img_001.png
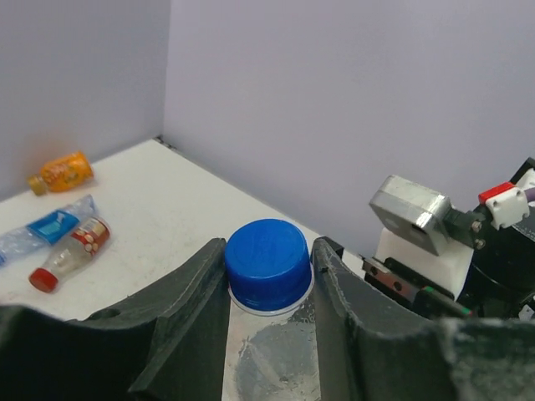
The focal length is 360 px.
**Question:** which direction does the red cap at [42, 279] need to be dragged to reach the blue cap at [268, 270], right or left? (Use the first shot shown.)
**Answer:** right

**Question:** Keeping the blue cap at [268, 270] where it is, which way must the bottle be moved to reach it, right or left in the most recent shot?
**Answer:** right

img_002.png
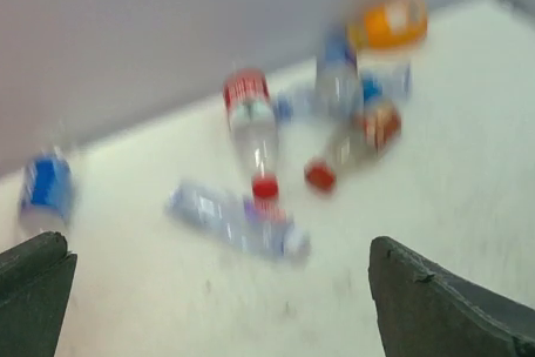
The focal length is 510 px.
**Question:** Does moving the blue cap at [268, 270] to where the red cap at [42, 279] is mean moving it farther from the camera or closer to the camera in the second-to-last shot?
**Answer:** farther

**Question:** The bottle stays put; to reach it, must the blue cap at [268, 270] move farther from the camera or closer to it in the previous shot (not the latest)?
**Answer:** farther

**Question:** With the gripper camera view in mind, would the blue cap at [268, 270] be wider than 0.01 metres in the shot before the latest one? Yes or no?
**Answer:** Yes

